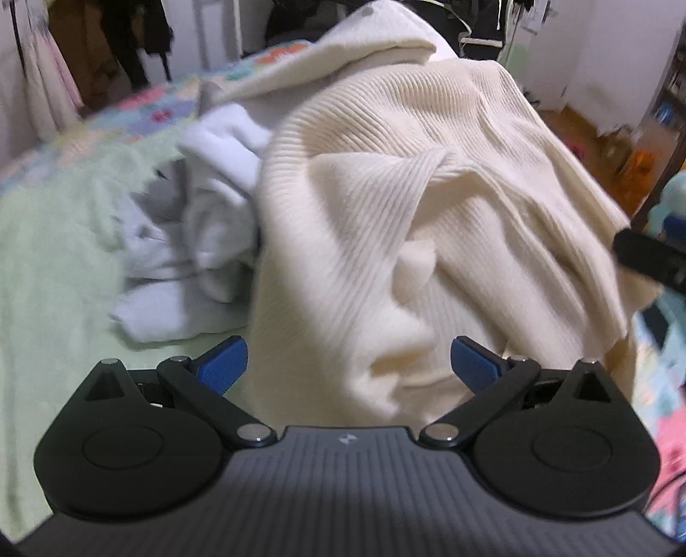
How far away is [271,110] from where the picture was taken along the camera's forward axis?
0.701 feet

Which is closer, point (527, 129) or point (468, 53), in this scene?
point (527, 129)

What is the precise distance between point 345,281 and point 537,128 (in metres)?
0.19

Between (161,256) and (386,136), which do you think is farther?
(161,256)

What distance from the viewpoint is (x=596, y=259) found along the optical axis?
0.502 ft

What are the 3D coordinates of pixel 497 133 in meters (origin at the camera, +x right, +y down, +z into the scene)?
(0.103, -0.096, 0.188)

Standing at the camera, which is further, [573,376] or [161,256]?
[161,256]

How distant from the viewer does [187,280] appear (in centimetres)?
26.8

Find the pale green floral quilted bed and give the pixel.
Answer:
(56,240)

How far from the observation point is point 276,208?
14.9 centimetres

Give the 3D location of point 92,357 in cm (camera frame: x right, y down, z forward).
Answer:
(-25.6, 8.4, 23.7)

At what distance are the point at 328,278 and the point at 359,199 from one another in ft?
0.12

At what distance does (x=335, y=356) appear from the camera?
0.14 m

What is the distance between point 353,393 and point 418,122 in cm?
15.6

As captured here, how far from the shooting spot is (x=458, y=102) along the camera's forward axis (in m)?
0.18

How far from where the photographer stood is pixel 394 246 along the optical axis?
0.14 metres

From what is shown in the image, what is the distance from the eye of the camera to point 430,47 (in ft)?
0.57

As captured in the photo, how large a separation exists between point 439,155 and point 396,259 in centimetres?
5.7
